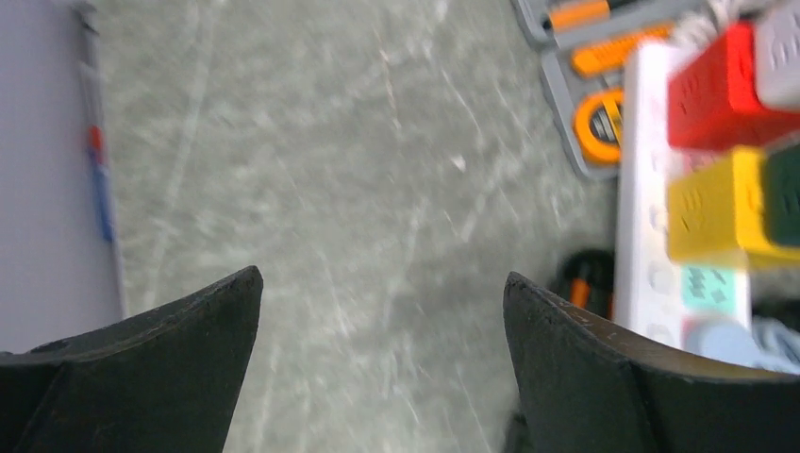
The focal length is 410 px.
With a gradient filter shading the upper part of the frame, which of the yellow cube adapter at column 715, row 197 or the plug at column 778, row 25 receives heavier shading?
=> The plug
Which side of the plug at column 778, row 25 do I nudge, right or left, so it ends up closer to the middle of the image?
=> Right
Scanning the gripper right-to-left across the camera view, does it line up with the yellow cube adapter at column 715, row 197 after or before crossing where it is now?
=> Before
